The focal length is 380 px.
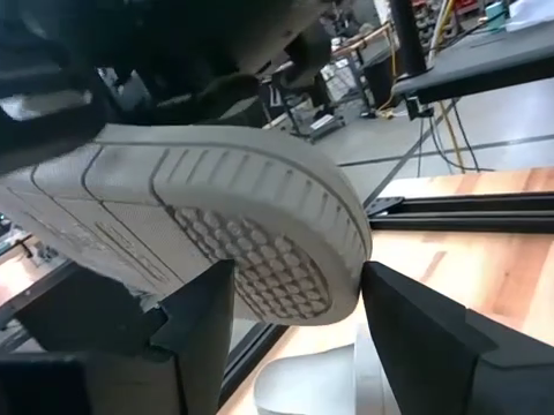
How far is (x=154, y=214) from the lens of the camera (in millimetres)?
101

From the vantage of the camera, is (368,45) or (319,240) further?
(368,45)

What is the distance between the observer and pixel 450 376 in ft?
0.212

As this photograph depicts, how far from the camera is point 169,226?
0.342ft

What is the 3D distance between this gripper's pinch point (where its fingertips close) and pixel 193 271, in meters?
0.038

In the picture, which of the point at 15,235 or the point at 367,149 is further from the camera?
the point at 367,149

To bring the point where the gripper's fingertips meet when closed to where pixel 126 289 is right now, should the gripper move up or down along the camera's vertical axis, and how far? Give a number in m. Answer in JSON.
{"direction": "down", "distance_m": 0.564}

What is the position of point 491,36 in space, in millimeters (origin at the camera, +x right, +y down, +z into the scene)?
(504, -404, 895)

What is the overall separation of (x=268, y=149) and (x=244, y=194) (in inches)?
0.50

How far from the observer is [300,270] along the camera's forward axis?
104 millimetres

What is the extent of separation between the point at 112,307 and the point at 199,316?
2775mm

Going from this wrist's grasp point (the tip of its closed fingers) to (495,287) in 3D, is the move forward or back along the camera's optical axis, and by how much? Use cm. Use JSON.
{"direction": "forward", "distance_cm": 32.9}

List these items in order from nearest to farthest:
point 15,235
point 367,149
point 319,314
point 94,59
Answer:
point 94,59 → point 319,314 → point 15,235 → point 367,149

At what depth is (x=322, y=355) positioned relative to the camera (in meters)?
0.424

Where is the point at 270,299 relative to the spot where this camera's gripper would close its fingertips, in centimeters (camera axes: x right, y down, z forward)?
(-0.9, 1.0, 1.3)

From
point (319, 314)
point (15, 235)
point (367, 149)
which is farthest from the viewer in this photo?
point (367, 149)

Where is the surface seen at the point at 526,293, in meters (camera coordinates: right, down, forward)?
(0.274, 0.094, 0.414)

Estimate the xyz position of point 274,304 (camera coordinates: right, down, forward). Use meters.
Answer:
(-0.001, 0.033, 0.125)

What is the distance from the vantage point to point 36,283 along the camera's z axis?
97.21 inches

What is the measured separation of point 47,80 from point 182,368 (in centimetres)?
7.2

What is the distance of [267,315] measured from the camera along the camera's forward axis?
0.134 metres

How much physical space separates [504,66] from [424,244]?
42.0 cm

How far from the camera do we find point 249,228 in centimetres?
9.5

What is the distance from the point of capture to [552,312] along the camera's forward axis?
38.0cm

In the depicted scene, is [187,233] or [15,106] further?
[187,233]

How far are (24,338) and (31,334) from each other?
1.851 ft

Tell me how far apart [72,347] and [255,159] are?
2.755 m
